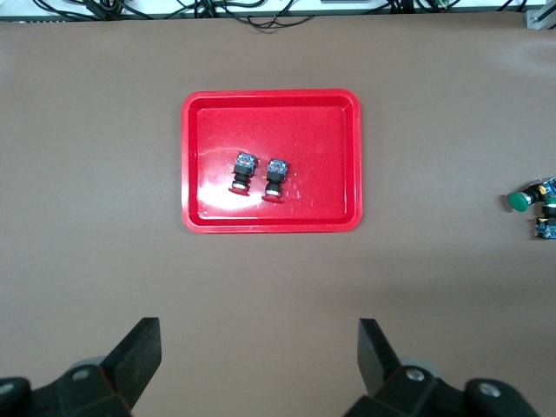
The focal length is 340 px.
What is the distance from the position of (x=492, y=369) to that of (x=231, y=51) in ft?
2.600

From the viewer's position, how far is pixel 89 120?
2.152 feet

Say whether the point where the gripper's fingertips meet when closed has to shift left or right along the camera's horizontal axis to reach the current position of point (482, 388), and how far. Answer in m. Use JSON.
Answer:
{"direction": "right", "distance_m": 0.069}

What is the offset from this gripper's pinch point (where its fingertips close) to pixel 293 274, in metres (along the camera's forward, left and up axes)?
(0.481, -0.034, -0.058)

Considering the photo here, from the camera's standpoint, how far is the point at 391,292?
64.2 cm

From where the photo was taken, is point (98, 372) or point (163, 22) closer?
point (98, 372)

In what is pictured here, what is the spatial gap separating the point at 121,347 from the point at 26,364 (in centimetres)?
72.3

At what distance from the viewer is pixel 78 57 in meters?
0.659

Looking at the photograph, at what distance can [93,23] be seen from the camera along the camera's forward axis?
66.0 cm

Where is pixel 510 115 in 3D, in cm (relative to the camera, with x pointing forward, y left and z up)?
(64.7, -44.5, 18.7)

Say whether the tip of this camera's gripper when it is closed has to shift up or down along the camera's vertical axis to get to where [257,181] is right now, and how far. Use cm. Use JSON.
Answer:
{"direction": "up", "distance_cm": 12.2}

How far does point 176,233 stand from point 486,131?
0.632 meters

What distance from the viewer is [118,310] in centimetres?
64.7

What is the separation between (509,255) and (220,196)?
22.39 inches

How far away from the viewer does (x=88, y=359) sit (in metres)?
0.645

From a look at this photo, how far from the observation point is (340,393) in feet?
2.092

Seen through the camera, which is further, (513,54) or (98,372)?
(513,54)

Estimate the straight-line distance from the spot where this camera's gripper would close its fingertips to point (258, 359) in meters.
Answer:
0.526

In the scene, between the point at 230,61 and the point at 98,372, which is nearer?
the point at 98,372

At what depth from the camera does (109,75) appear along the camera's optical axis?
2.157 feet

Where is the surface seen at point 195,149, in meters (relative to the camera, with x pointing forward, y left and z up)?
(0.647, 0.165, 0.120)

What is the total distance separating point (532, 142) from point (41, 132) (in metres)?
0.958

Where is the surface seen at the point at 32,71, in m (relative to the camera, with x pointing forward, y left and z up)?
(0.659, 0.490, 0.278)

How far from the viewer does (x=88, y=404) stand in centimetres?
8.5

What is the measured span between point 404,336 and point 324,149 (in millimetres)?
389
